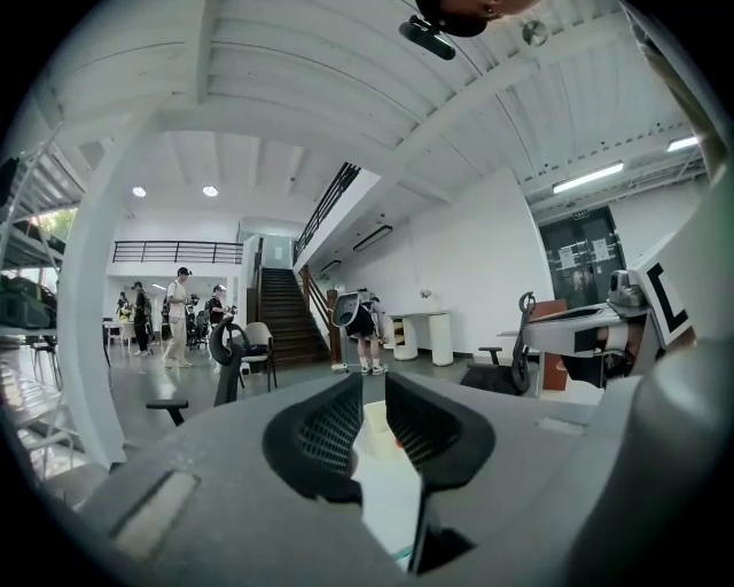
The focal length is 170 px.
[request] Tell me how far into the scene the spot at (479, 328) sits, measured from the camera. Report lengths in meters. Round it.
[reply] 2.08 m
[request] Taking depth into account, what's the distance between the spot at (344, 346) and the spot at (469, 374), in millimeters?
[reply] 3139 mm
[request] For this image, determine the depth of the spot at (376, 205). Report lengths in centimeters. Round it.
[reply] 272 cm
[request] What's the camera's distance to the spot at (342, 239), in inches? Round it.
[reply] 148 in
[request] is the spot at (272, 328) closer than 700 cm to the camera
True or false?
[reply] True
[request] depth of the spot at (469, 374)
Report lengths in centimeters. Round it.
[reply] 135 cm
